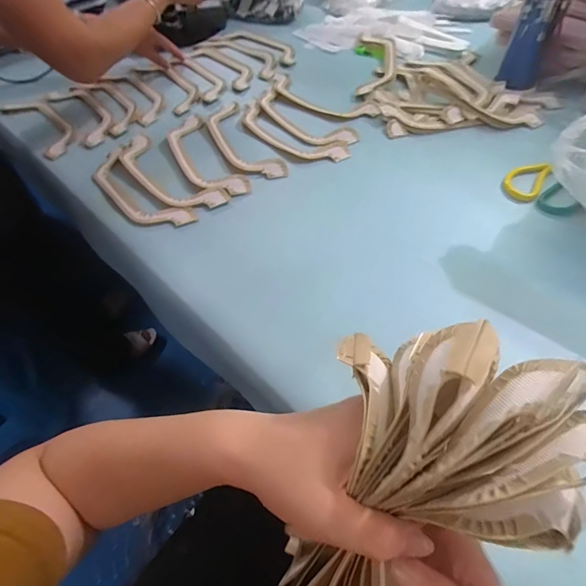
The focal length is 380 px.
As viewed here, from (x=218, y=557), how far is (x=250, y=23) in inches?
46.64

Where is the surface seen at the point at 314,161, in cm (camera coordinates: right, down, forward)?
(3.8, -22.9, 66.7)

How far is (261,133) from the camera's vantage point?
0.711 metres

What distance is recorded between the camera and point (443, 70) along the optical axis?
802mm

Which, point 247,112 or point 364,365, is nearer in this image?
point 364,365

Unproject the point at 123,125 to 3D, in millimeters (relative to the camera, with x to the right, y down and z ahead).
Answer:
(-335, -331, 758)

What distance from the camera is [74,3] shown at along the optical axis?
1.005 meters

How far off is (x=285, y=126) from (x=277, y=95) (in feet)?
0.418

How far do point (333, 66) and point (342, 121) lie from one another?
0.229 meters

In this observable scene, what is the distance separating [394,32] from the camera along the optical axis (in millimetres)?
903

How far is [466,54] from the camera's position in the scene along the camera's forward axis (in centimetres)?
85.9

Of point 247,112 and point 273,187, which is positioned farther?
point 247,112

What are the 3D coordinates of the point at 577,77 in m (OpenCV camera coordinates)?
(0.532, -0.404, 0.719)

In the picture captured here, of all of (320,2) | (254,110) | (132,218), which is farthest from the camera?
(320,2)

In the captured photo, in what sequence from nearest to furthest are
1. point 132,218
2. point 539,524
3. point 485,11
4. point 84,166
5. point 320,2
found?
point 539,524 → point 132,218 → point 84,166 → point 485,11 → point 320,2

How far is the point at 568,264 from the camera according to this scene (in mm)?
521

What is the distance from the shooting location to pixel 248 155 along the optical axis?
671 mm

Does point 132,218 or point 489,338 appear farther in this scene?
point 132,218

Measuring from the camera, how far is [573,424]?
183mm

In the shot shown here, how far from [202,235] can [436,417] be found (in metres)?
0.471

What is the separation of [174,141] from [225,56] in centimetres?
35.6

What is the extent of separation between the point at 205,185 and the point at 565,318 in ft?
1.784

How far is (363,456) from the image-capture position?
7.23 inches
